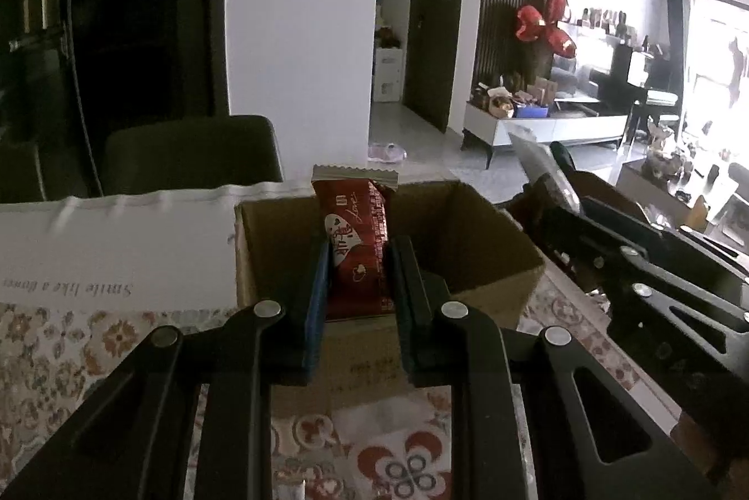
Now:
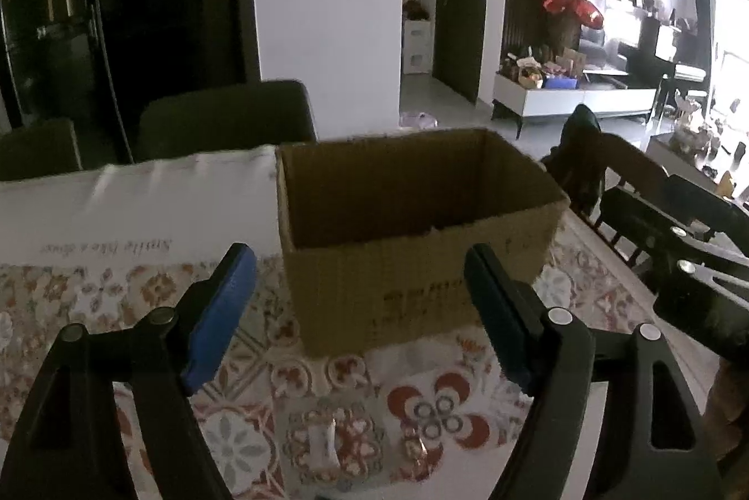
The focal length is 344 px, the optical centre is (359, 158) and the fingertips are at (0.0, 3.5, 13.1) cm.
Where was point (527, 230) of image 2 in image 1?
[502, 296]
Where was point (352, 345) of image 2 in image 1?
[319, 404]
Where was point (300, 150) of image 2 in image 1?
[260, 205]
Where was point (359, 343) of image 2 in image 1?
[326, 402]
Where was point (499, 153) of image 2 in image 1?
[470, 204]
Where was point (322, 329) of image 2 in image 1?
[287, 388]
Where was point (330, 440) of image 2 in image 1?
out of view
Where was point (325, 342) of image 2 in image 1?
[290, 402]
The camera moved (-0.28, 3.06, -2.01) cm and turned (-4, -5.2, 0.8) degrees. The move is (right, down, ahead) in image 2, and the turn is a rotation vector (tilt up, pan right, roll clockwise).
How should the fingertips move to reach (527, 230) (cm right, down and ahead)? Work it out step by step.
In image 1: (502, 296)
Lens distortion: too large to triangulate
Estimated depth: about 24.3 cm
Right of the camera: about 13.2 cm
Down from the camera: about 5.6 cm
From the fingertips = (right, down, depth) - fingertips = (13.2, 5.6, 24.3) - (0.0, 3.5, 13.1) = (13.2, 2.1, 11.2) cm
Would closing now pinch that exact spot? no
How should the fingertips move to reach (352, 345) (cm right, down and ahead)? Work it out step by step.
In image 1: (319, 404)
Lens distortion: too large to triangulate
Estimated depth: about 27.8 cm
Right of the camera: about -0.7 cm
Down from the camera: about 16.8 cm
From the fingertips = (right, down, depth) - fingertips = (-0.7, 16.8, 27.8) - (0.0, 3.5, 13.1) = (-0.7, 13.3, 14.7) cm
Would closing now pinch that exact spot? no
